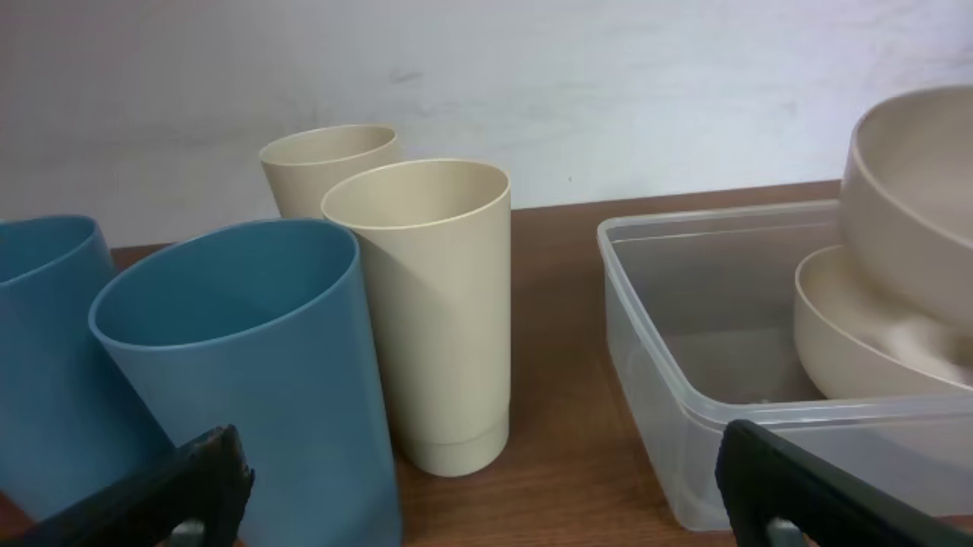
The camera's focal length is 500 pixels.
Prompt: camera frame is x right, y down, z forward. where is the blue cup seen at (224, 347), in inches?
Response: (-3.3, 0.9, 6.2)

